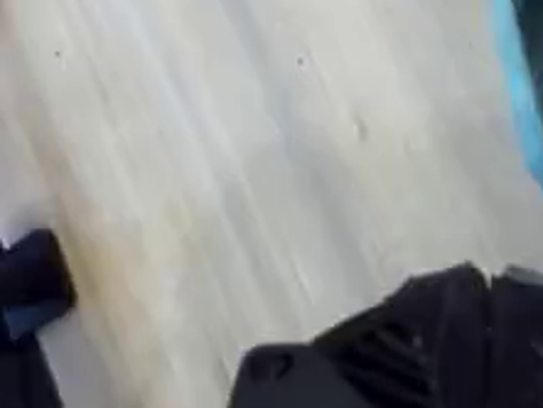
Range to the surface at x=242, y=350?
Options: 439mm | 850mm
439mm
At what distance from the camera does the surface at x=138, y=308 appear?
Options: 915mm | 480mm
480mm
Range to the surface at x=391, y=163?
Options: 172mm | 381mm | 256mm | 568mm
381mm
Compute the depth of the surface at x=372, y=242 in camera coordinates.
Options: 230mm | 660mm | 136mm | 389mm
389mm
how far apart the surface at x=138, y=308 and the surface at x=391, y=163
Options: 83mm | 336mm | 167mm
167mm
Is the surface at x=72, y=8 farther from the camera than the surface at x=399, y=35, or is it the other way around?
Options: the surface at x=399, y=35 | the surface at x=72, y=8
the surface at x=72, y=8
